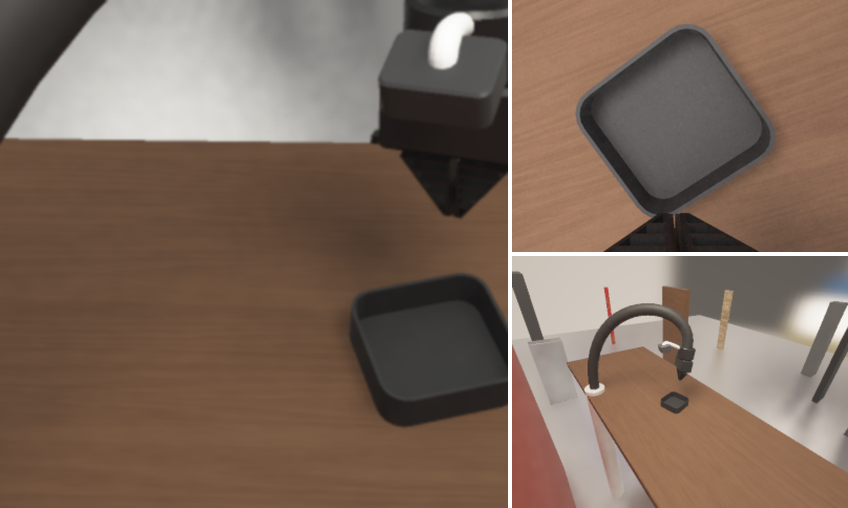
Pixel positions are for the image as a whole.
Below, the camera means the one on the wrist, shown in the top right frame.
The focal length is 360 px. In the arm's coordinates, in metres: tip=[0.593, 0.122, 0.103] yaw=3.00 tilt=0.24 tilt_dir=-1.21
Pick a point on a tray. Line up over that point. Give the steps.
Tray: pixel (675, 122)
Spot straight below the gripper: (681, 147)
Gap right in the picture ≈ -0.005 m
Gap up in the picture ≈ 0.018 m
Picture right, in the arm's axes = (cos(yaw), sin(yaw)) = (cos(3.00), sin(3.00)) = (-0.990, 0.141)
Picture up, in the arm's axes = (-sin(yaw), cos(yaw)) = (-0.141, -0.990)
Move = gap right × picture right + gap up × picture up = -0.005 × (-0.990, 0.141) + 0.018 × (-0.141, -0.990) = (0.002, -0.019) m
New position = tip + move = (0.593, 0.122) + (0.002, -0.019) = (0.595, 0.103) m
Length of the move = √(0.002² + (-0.019)²) = 0.019 m
Lined up before moving (within 0.02 m)? 0.019 < 0.02, so yes
